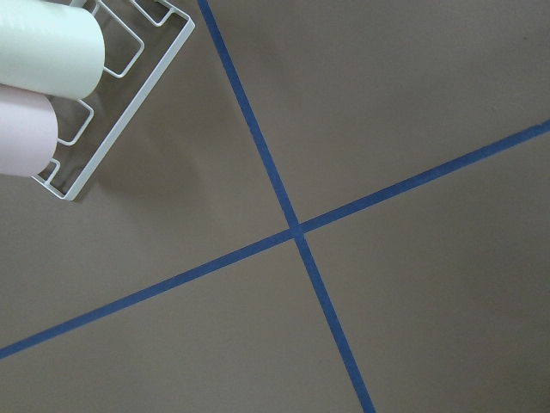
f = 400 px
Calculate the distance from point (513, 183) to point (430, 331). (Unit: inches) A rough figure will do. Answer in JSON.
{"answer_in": 6}
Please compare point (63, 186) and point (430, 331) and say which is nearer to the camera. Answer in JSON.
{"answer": "point (430, 331)"}
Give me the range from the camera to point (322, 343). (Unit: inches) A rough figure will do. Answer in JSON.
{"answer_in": 14}
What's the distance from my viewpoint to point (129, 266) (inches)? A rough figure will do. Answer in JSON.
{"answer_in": 16}
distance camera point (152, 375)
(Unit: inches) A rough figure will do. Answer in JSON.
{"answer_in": 15}
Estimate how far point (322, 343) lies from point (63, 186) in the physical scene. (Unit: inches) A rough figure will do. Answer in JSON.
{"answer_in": 12}
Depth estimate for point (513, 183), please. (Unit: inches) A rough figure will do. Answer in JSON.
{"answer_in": 14}
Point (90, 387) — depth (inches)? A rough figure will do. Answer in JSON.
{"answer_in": 15}
